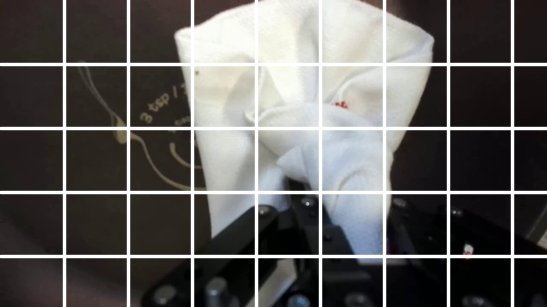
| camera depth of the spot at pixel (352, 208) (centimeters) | 12 |
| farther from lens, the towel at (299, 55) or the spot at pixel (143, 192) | spot at pixel (143, 192) |
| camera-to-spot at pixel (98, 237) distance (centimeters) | 19 |
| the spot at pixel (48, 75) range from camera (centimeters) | 15 |
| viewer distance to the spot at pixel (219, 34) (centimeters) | 14 |
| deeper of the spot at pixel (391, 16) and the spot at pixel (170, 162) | spot at pixel (170, 162) |
